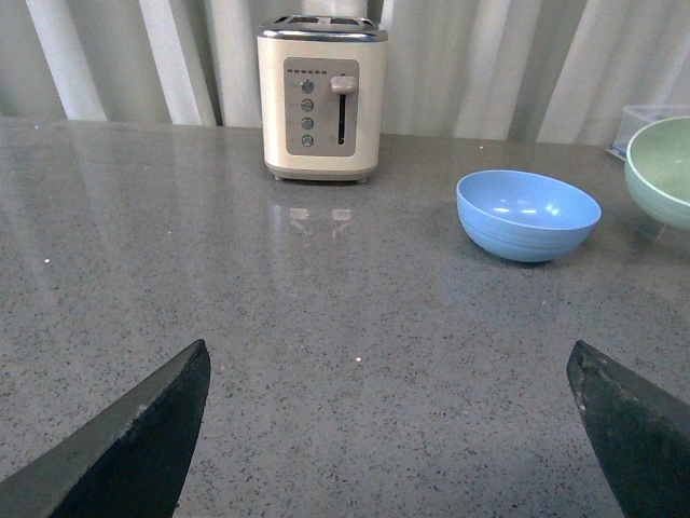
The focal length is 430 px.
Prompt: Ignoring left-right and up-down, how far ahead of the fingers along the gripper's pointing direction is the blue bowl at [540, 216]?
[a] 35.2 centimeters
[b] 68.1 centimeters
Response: a

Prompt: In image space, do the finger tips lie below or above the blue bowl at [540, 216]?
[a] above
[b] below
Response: b

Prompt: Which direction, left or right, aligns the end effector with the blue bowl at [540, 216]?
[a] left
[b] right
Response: b

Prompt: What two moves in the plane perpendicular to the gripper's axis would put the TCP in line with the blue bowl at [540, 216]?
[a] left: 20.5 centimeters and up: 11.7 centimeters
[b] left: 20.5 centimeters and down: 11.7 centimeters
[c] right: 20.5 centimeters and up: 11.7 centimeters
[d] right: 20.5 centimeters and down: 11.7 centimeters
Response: d

